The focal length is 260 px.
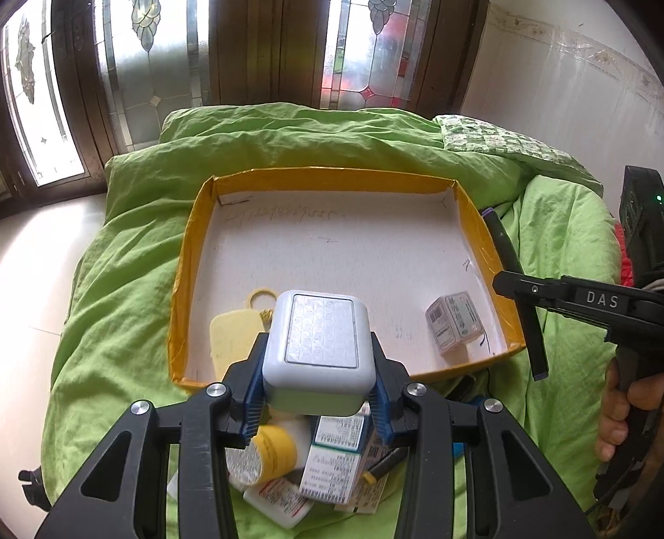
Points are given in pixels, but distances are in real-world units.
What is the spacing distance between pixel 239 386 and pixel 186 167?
0.983 ft

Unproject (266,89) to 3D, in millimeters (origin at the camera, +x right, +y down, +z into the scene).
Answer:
(-229, -659, 783)

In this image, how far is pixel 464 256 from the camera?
0.961ft

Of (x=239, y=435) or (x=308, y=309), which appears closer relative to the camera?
(x=239, y=435)

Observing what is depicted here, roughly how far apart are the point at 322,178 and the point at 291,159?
5.5 centimetres

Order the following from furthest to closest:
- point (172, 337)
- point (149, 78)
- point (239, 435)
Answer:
point (149, 78) > point (172, 337) > point (239, 435)

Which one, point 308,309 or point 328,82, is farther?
point 328,82

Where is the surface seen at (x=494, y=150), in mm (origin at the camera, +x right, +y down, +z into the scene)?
(276, -200, 352)

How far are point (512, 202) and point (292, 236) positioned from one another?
14.30 inches

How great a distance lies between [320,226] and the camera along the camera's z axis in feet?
0.95

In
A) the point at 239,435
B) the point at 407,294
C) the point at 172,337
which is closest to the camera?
the point at 239,435

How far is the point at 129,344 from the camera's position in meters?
0.17

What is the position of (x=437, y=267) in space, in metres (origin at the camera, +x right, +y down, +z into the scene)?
(0.118, -0.003, 0.280)

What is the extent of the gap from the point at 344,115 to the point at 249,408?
0.50 m

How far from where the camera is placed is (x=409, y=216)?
314 mm

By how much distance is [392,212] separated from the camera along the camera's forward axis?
314 mm

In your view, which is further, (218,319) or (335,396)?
(218,319)

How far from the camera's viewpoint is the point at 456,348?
0.23 m

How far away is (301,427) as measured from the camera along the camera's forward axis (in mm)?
163

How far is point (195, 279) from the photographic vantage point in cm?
22.0

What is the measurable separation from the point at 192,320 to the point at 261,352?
13.7cm

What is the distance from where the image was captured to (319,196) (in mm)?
310

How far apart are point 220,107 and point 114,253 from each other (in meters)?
0.36
